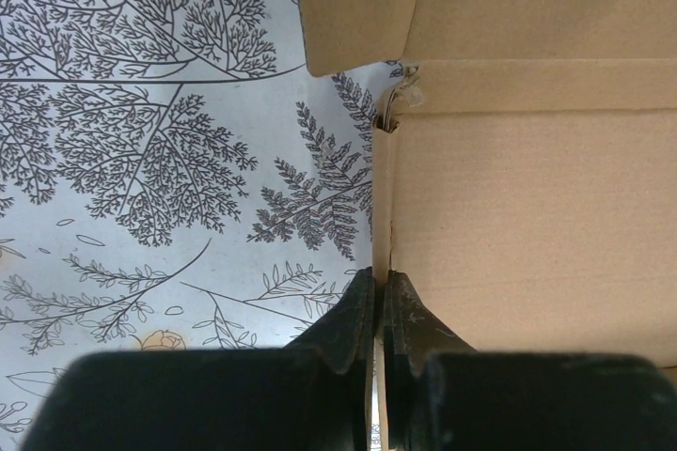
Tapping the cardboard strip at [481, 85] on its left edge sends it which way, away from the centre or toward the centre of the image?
away from the centre
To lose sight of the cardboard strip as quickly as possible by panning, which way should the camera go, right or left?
left
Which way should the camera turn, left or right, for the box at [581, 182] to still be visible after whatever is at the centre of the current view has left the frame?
right
